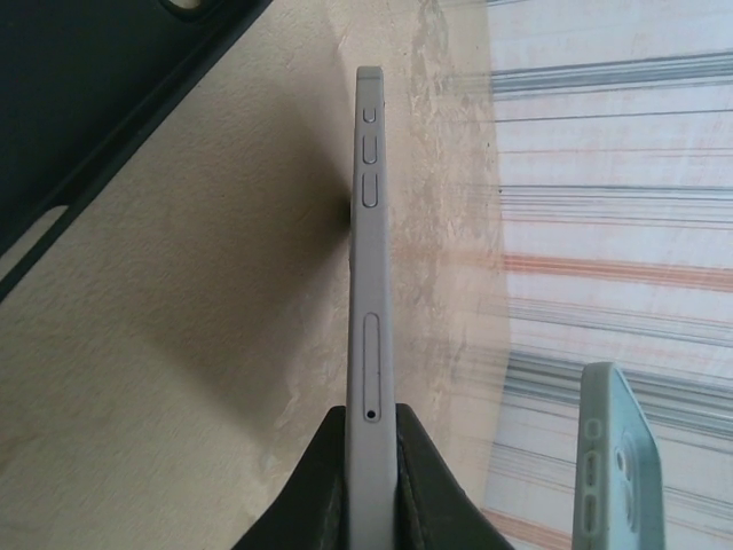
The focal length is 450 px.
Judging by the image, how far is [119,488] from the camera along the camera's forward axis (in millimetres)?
95

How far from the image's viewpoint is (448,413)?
0.39 metres

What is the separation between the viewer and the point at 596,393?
0.16m

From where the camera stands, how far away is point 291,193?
0.14 meters

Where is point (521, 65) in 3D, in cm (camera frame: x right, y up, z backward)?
(14.0, 18.1, -38.9)

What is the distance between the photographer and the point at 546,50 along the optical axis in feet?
1.22

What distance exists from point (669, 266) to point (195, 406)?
1.884 feet

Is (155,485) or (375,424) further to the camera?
(155,485)

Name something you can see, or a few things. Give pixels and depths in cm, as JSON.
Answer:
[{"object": "phone", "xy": [369, 229], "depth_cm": 9.6}, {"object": "dark case", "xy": [80, 103], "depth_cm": 7.6}]

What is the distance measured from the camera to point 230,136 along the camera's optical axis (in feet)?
0.37

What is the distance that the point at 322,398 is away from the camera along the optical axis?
0.17 metres

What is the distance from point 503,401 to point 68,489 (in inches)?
31.87

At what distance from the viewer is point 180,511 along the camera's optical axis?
0.368 feet

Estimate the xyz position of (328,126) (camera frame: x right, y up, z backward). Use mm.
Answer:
(-12, 51, -157)

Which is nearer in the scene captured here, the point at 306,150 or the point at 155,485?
the point at 155,485

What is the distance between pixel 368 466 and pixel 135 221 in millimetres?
67

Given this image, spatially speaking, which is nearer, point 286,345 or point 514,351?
point 286,345

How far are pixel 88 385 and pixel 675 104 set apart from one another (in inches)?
18.05
